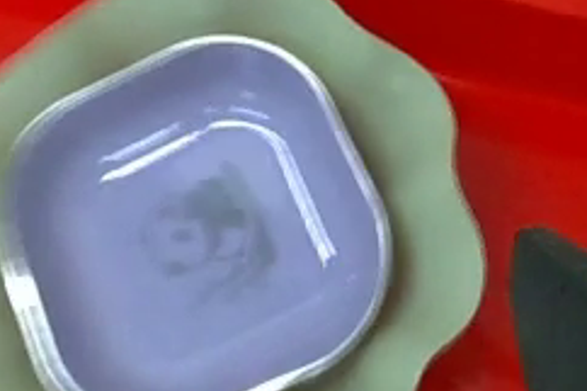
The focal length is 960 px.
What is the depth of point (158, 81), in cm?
40.3
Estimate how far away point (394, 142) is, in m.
0.379
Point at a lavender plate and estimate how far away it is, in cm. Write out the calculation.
Pixel: (190, 222)
Edge pixels: (17, 320), (357, 154)
Apparent span = √((357 - 17)² + (320 - 154)²) = 378 px
Physical span ≈ 14.9 cm
Distance from the camera = focal length · physical span / apparent span = 960 · 14.9 / 378 = 37.8 cm
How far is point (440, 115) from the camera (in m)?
0.371
